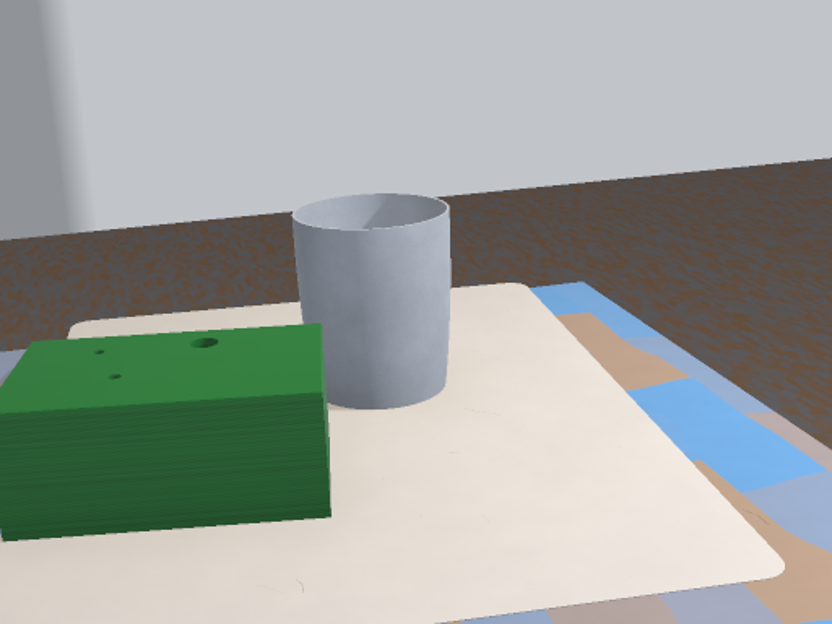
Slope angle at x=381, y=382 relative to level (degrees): 85
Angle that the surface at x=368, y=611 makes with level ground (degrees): 0
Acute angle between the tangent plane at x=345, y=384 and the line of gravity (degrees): 6
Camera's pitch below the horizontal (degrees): 18
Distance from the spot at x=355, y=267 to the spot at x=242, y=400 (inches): 6
